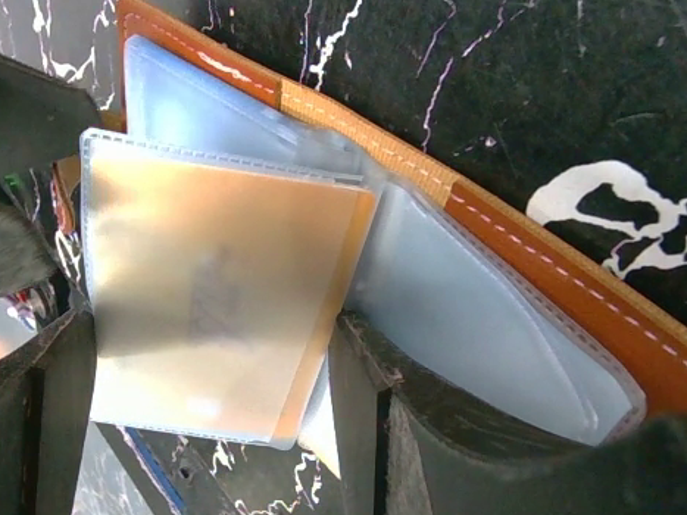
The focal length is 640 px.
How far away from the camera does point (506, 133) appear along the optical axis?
10.6 centimetres

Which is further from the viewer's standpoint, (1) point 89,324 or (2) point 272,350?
(2) point 272,350

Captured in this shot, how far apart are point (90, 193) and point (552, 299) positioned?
0.283 feet

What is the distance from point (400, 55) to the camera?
11.5 cm

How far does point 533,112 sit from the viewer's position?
102 mm

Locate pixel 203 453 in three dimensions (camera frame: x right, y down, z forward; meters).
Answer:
(-0.060, 0.084, 0.268)

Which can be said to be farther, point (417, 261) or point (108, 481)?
point (108, 481)

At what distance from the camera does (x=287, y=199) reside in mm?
124

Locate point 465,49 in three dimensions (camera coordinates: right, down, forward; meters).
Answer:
(0.019, -0.033, 0.106)

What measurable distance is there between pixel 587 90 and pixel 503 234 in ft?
0.086

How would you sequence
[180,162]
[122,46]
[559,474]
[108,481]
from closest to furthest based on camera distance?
[559,474] → [180,162] → [122,46] → [108,481]

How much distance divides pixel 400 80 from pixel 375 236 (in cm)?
3.1

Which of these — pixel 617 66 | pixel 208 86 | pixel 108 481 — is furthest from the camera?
pixel 108 481

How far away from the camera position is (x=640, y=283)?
0.330ft

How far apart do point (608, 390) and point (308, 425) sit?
87mm

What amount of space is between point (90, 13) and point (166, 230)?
10.8cm

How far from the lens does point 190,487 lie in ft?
0.986

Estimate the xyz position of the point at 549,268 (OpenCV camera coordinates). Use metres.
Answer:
(0.032, 0.002, 0.106)

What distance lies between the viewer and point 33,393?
0.091 m

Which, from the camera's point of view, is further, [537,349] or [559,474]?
[537,349]

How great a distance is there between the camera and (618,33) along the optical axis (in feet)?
0.292

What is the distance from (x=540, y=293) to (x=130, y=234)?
3.06 inches

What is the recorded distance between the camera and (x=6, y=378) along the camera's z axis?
0.297 feet
